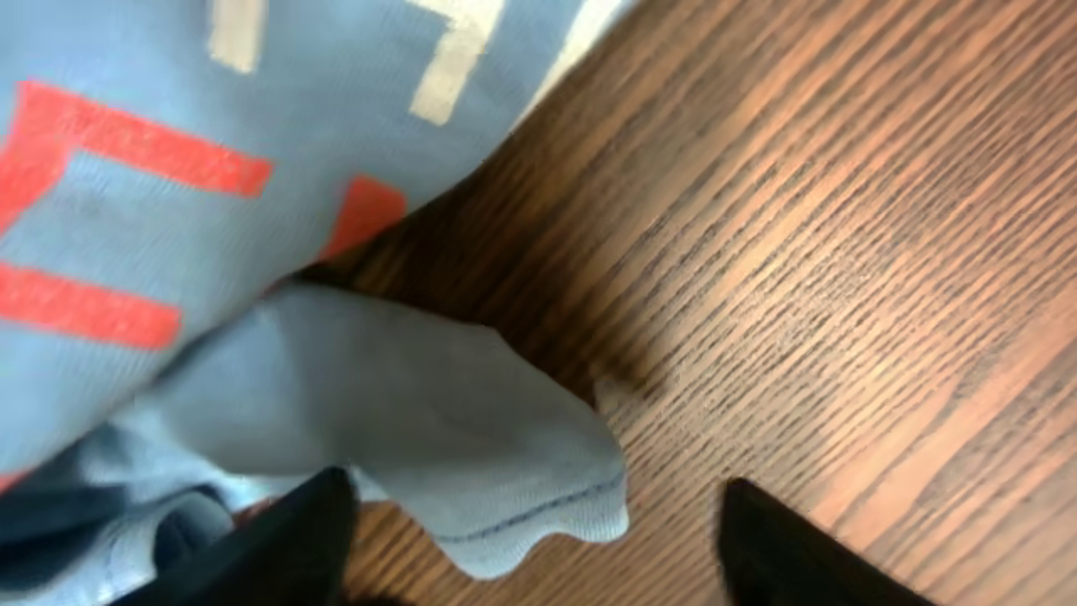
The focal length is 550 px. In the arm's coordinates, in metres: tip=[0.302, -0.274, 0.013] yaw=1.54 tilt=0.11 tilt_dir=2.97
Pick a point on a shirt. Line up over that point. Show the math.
Shirt: pixel (504, 463)
Where the gripper would land: (534, 490)
Offset right in the image ≈ -0.005 m
Offset up in the image ≈ 0.005 m
Image right, in the arm's axes = (cos(yaw), sin(yaw)) = (cos(1.54), sin(1.54)) = (0.031, 1.000)
Image up, in the arm's axes = (-sin(yaw), cos(yaw)) = (-1.000, 0.031)
Move = offset right × image right + offset up × image up = -0.005 × (0.031, 1.000) + 0.005 × (-1.000, 0.031) = (-0.005, -0.005) m
New position = tip + move = (0.302, -0.274) + (-0.005, -0.005) = (0.297, -0.279) m
Length of the move = √((-0.005)² + (-0.005)²) = 0.007 m
Lined up already (within 0.02 m)? 0.007 < 0.02, so yes
